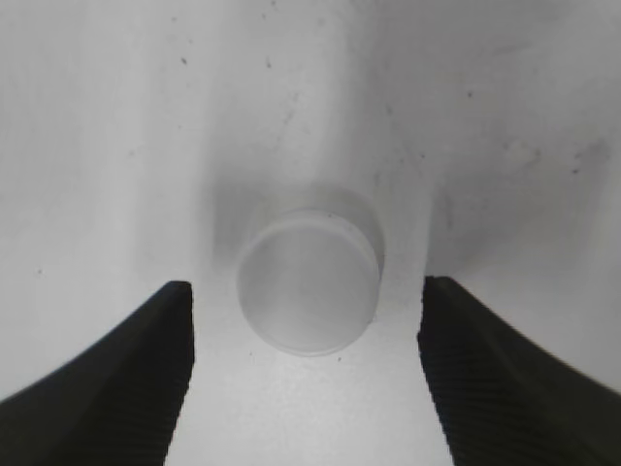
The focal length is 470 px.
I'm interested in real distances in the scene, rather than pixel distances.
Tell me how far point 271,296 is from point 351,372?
3.3 centimetres

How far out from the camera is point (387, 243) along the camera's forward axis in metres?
0.129

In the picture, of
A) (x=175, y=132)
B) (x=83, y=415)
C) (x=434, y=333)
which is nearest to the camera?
(x=83, y=415)

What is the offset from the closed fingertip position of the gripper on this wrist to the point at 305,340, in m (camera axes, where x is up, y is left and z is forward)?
(-0.010, 0.001, 0.015)

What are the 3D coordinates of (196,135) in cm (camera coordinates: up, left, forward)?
(2.2, 3.2, 13.1)

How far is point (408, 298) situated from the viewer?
132mm

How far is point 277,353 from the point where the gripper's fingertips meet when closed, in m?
0.027

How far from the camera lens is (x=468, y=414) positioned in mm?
93

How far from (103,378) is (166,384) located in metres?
0.027

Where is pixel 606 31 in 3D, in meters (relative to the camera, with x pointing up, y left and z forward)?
(0.043, -0.068, 0.111)

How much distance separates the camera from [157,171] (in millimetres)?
135

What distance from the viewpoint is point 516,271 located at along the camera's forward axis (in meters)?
0.126

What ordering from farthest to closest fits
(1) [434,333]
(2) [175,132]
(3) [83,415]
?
(2) [175,132], (1) [434,333], (3) [83,415]

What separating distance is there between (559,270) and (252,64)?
0.096 metres

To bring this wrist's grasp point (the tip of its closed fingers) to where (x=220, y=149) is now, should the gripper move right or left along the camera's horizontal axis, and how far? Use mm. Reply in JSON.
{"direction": "left", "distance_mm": 24}

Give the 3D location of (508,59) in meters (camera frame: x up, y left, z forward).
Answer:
(0.037, -0.047, 0.115)

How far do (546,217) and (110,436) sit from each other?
108 mm

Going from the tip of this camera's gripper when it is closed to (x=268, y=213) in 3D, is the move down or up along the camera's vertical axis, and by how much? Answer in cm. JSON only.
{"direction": "up", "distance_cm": 2.6}

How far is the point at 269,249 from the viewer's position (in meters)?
0.132

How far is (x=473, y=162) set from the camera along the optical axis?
122 mm

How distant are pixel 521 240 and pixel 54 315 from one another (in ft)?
0.457

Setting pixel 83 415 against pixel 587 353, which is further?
pixel 587 353

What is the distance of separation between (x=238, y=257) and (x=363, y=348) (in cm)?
4.4

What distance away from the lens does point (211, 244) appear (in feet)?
0.449

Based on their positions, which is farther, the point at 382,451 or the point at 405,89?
the point at 382,451

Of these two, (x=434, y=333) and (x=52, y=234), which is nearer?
(x=434, y=333)

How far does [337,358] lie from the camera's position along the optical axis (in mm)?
139
